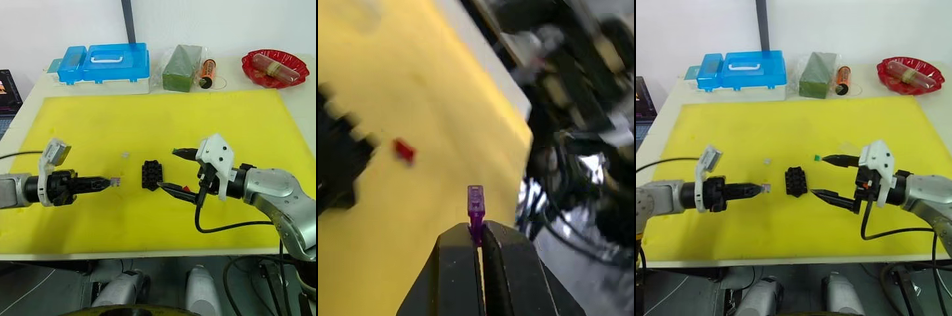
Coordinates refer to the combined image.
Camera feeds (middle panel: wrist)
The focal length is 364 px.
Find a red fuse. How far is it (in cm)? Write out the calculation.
Position in the image: (405, 151)
Opposite edges: (393, 144), (414, 158)
Size in pixels = √((414 − 393)² + (158 − 144)²) = 25 px
Physical size ≈ 1.9 cm
Depth = focal length × physical size ÷ size in pixels = 364 × 1.9 ÷ 25 = 27.7 cm
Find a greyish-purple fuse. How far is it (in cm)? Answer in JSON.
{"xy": [474, 202], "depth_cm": 10.0}
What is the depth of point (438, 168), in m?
0.301
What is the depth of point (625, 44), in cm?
19.6
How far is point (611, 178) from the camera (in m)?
0.385
